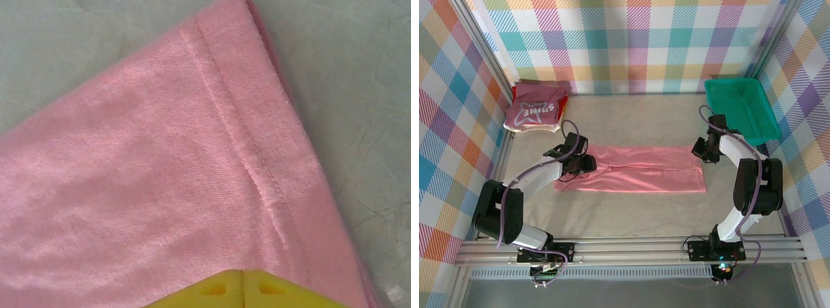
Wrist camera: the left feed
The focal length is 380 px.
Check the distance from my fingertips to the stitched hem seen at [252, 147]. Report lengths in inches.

1.8 inches.

